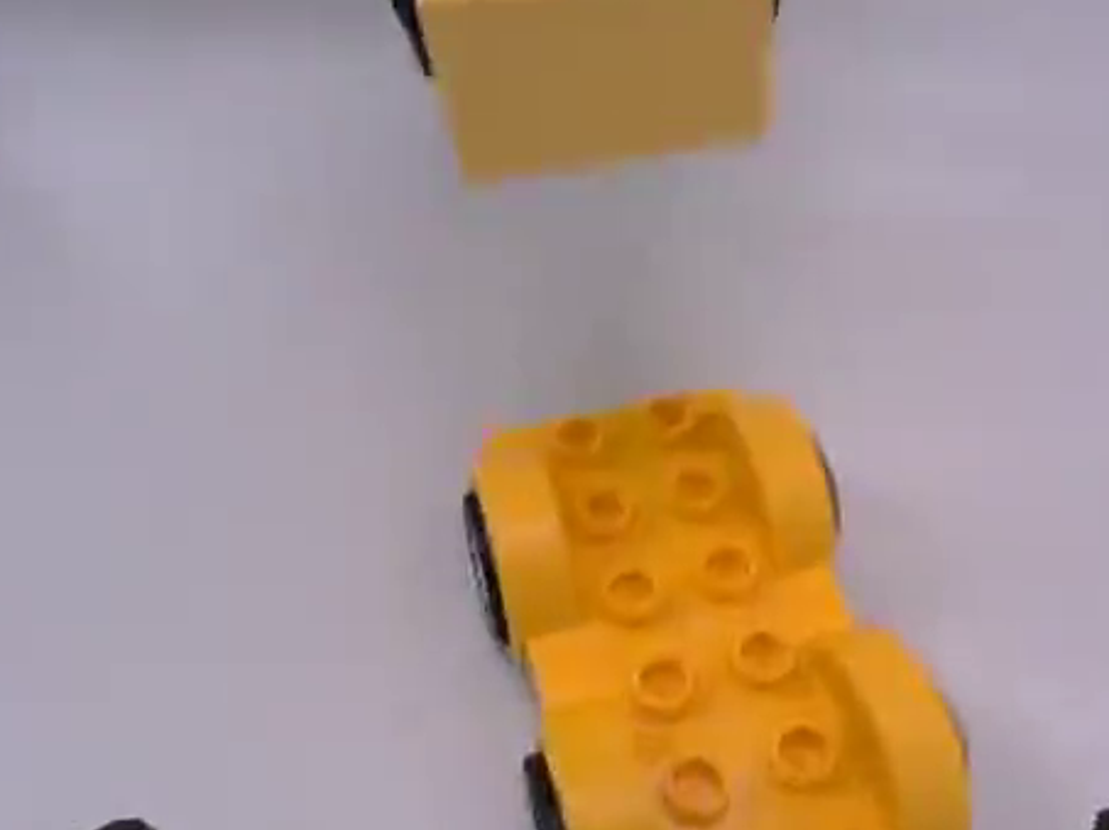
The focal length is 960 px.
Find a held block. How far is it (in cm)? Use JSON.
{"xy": [603, 64], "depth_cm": 8.9}
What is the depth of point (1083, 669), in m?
0.17
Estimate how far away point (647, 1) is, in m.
0.09
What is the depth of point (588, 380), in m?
0.21
